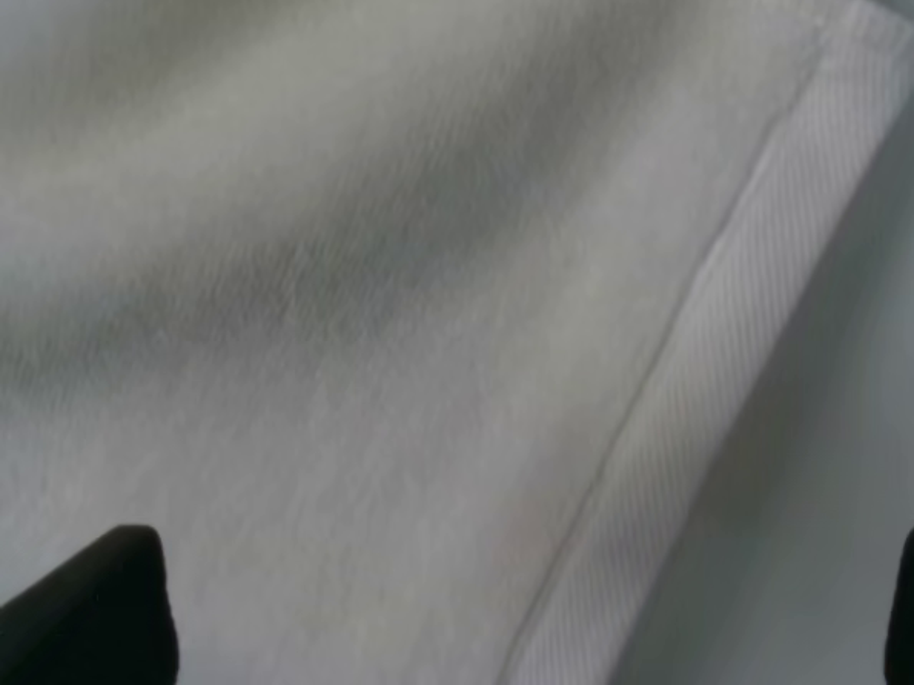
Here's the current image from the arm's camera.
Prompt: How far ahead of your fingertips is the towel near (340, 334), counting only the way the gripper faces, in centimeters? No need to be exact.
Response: 8 centimeters forward.

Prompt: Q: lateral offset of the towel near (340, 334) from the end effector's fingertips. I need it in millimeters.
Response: Close to 36 millimeters left.

